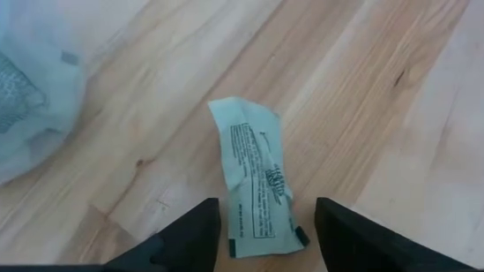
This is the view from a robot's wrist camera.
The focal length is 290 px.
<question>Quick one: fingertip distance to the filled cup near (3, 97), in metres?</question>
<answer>0.100</answer>
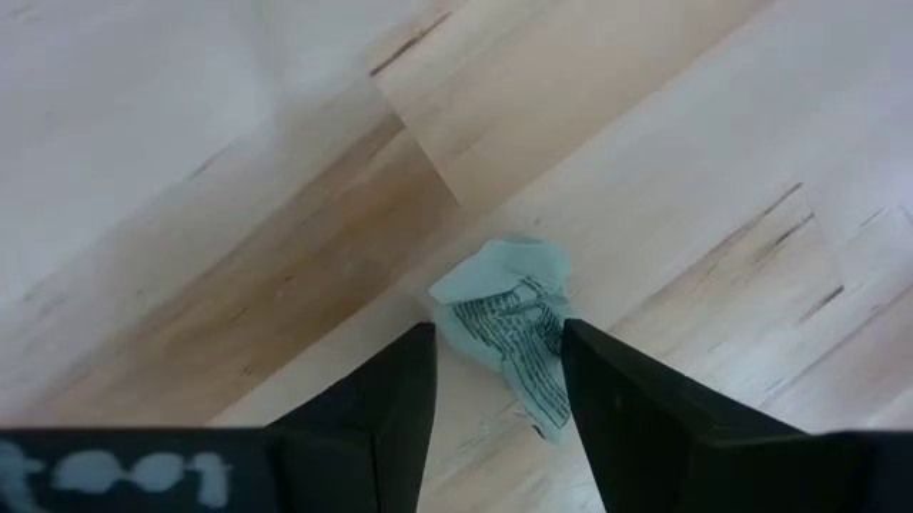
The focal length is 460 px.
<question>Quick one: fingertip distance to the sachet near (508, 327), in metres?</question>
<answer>0.007</answer>
